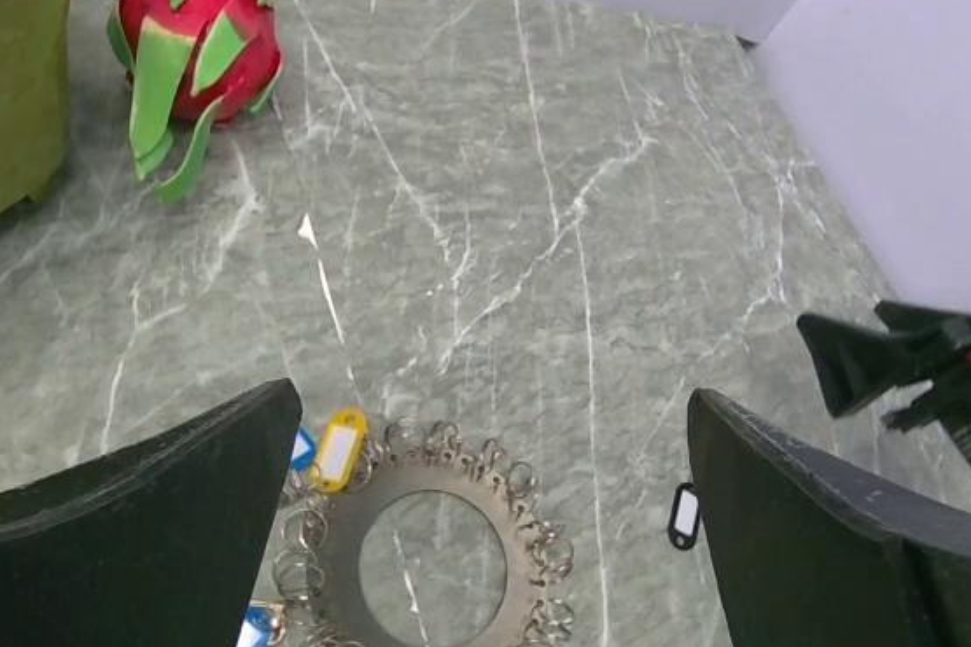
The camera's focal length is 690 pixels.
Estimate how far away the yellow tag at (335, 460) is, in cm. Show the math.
Actual size ≈ 5.0 cm
Opposite edges: (322, 492), (356, 409)
Size in pixels = √((356 − 322)² + (492 − 409)²) = 90 px
Distance from the camera = focal length × actual size / size in pixels = 690 × 5.0 / 90 = 38.3 cm
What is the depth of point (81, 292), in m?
0.373
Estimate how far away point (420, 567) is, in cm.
37.8
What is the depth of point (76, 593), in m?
0.077
